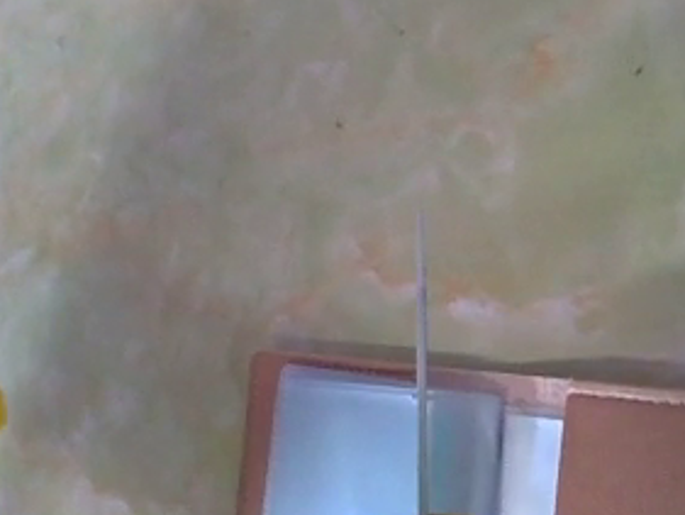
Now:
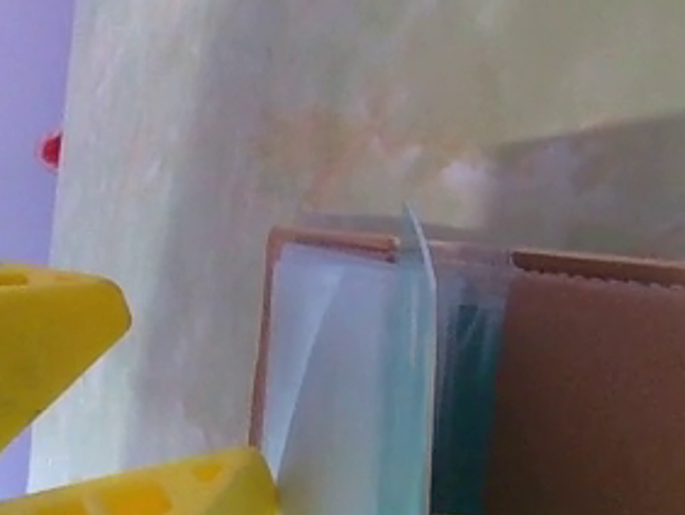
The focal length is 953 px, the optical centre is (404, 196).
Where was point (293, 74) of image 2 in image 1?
[259, 205]
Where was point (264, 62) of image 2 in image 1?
[212, 187]
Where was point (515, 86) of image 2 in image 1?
[522, 256]
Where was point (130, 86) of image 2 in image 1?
out of view
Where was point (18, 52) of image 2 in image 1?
out of view
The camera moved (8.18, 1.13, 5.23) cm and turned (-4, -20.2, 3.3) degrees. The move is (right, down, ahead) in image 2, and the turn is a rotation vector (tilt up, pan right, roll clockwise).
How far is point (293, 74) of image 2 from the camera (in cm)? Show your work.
Same point in image 1: (259, 205)
Lens distortion: small
Corrected for the turn = (259, 205) rotated by (4, 20.2, -3.3) degrees = (598, 136)
Disparity in x = 598 - 293 = 305 px
Pixels from centre = 598 - 404 = 194 px
Depth = (focal length · move right - pixels from centre · move ahead) / disparity = (953 · 8.18 - 194 · 5.23) / 305 = (7795.54 - 1014.62) / 305 = 6780.92 / 305 = 22.2 cm
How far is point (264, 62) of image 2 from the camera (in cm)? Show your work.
Same point in image 1: (212, 187)
Lens distortion: small
Corrected for the turn = (212, 187) rotated by (4, 20.2, -3.3) degrees = (549, 121)
Disparity in x = 549 - 264 = 285 px
Pixels from centre = 549 - 404 = 145 px
Depth = (focal length · move right - pixels from centre · move ahead) / disparity = (953 · 8.18 - 145 · 5.23) / 285 = (7795.54 - 758.35) / 285 = 7037.19 / 285 = 24.7 cm
